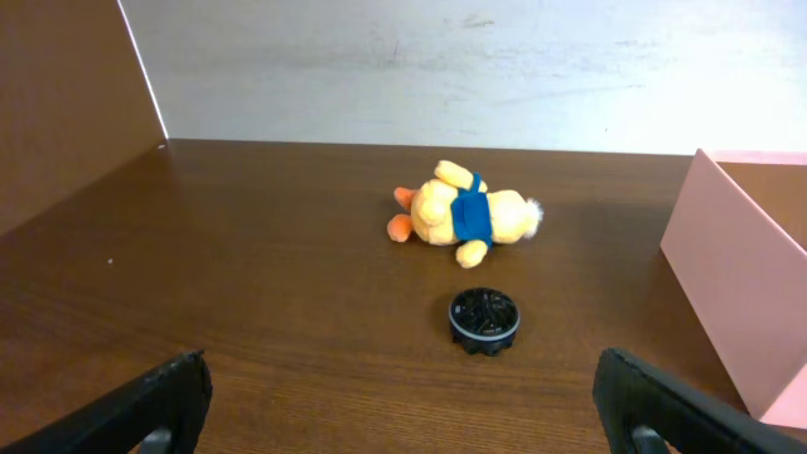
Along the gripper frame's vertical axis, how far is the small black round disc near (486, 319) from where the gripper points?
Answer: 12.1 cm down
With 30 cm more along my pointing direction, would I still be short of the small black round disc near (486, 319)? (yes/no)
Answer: no
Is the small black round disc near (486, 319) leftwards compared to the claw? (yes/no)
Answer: no
